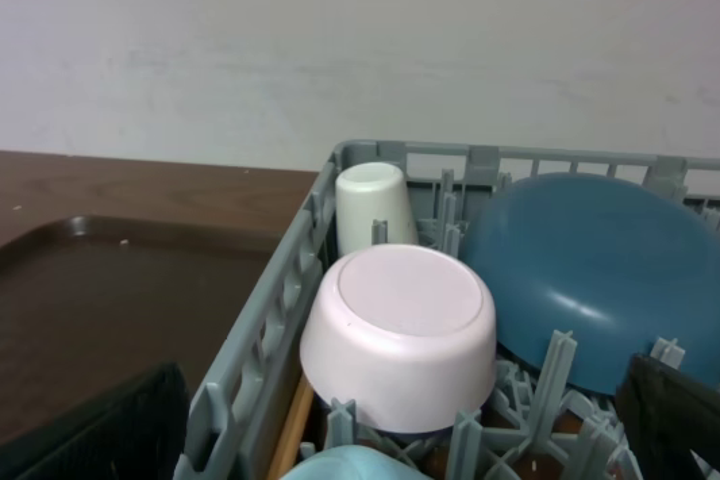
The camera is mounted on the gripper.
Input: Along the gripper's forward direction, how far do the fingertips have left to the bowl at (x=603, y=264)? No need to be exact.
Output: 16 centimetres
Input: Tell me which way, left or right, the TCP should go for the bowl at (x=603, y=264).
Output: right
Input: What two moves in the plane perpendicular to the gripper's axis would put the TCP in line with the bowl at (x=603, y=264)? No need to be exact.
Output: 13 centimetres right; 6 centimetres down
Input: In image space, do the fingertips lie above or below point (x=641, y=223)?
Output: below
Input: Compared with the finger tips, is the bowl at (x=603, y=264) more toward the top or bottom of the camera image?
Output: top
